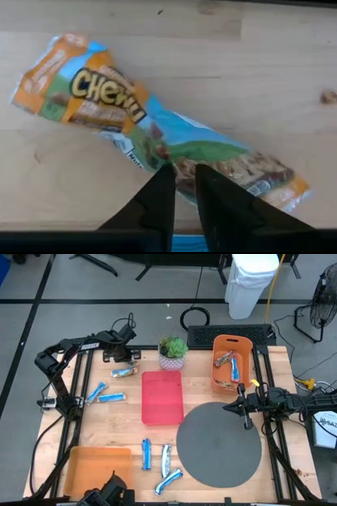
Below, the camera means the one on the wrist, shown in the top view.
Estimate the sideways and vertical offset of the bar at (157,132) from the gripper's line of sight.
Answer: 1.1 cm to the left; 1.4 cm up
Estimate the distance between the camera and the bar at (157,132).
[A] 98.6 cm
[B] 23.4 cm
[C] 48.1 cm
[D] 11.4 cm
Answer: [D] 11.4 cm
